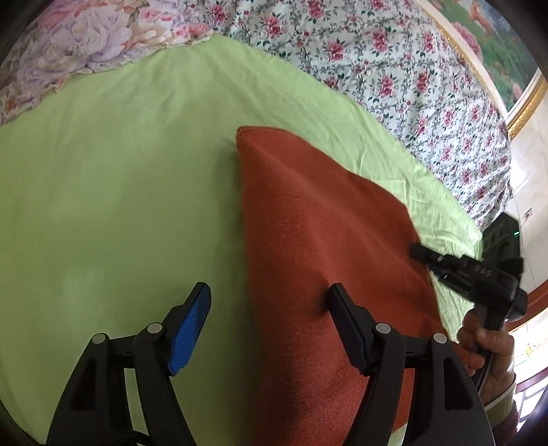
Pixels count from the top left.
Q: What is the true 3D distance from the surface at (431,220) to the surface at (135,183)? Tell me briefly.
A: Around 55.0 centimetres.
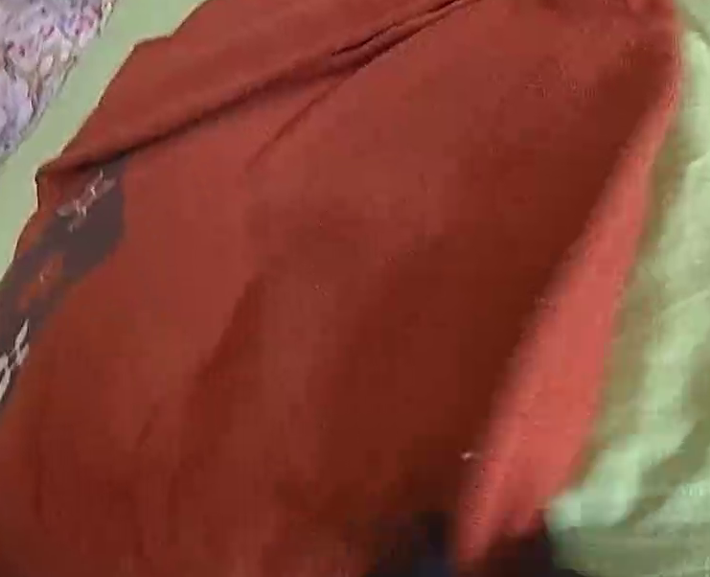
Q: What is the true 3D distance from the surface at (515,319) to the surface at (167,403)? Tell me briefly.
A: Around 12.2 centimetres.
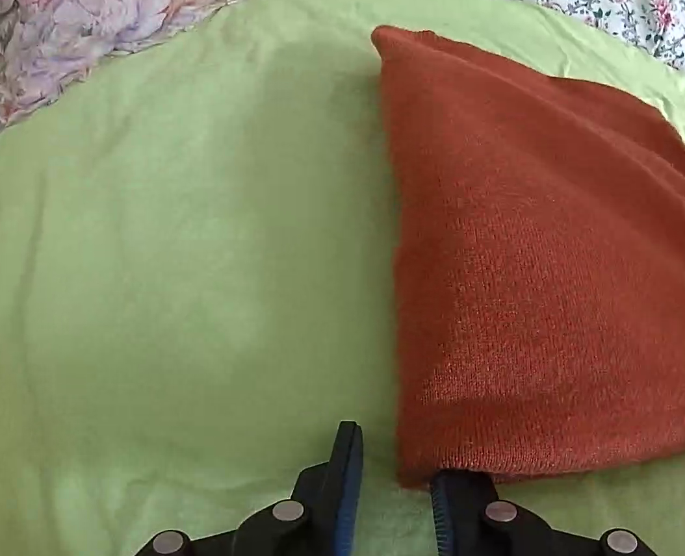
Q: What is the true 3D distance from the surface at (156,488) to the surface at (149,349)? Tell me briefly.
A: Around 5.2 centimetres.
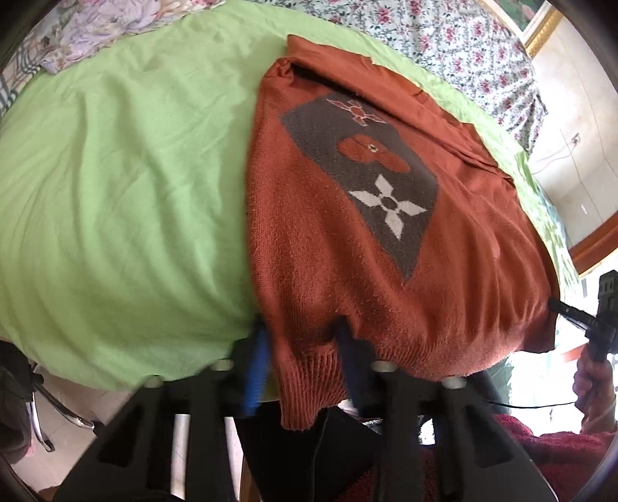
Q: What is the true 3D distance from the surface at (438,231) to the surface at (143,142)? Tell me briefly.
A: Around 22.3 centimetres.
